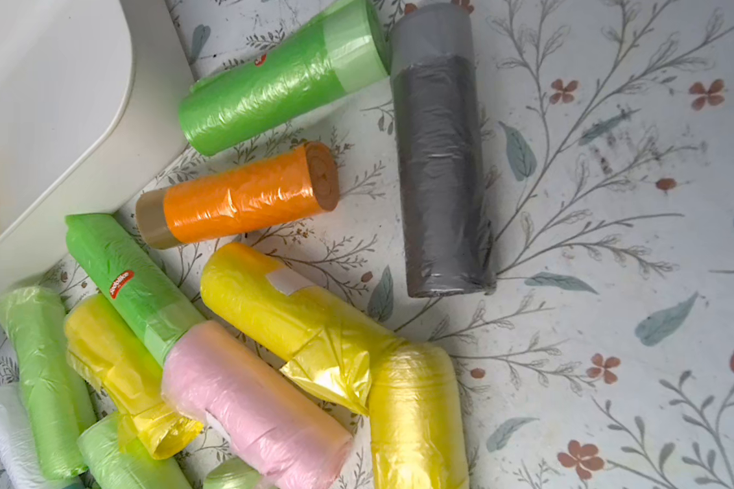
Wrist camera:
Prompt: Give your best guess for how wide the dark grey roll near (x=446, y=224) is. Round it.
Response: Approximately 4 cm

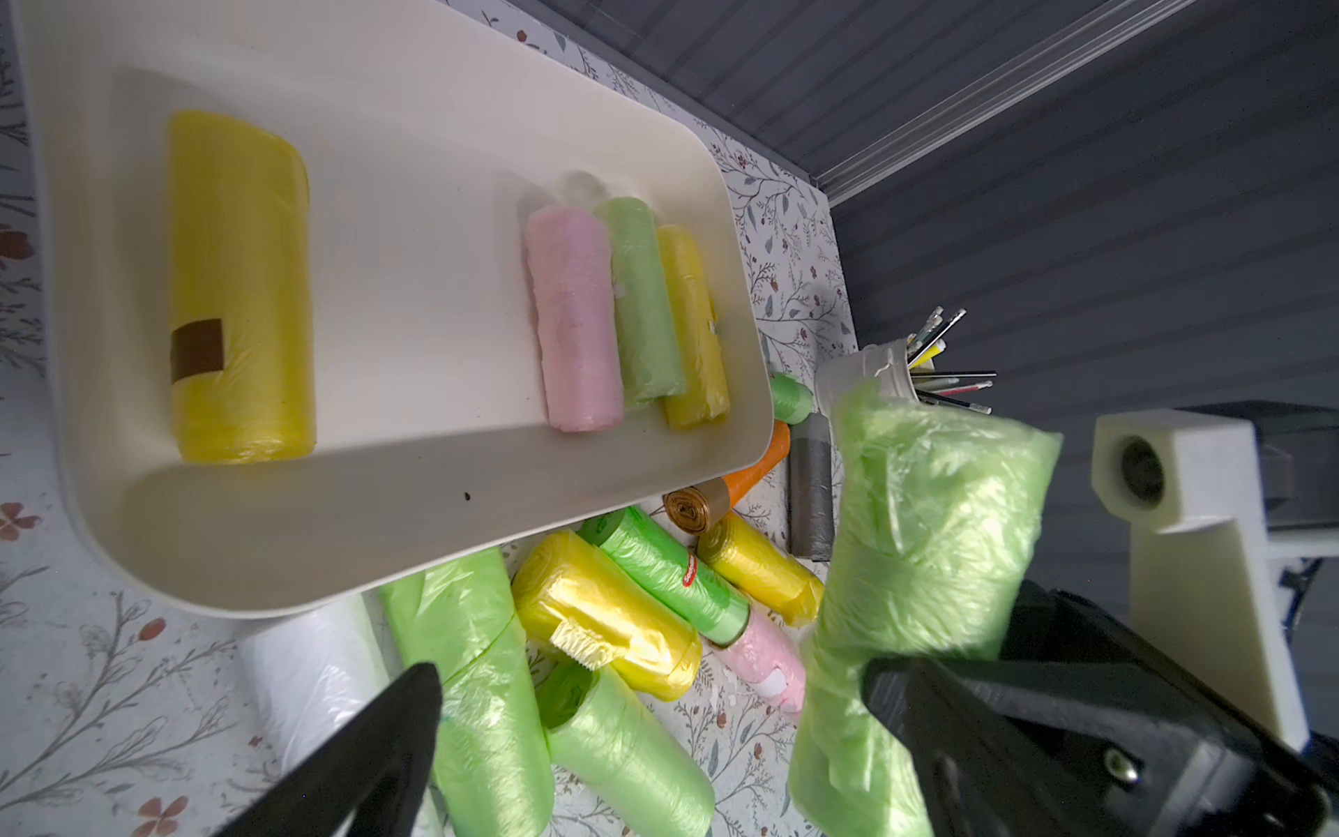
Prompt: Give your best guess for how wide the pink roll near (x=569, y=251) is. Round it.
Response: Approximately 5 cm

